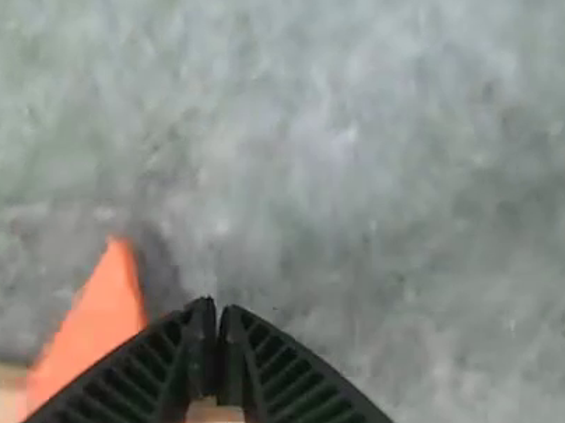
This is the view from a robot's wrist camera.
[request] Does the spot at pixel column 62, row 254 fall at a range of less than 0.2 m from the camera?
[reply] yes
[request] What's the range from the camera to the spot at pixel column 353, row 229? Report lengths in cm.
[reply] 12.5 cm
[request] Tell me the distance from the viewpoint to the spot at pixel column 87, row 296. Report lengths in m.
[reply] 0.121 m
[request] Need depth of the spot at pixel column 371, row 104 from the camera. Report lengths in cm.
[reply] 11.9 cm
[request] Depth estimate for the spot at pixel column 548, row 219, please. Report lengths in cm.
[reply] 12.6 cm
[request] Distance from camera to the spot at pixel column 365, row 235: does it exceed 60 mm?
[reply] yes
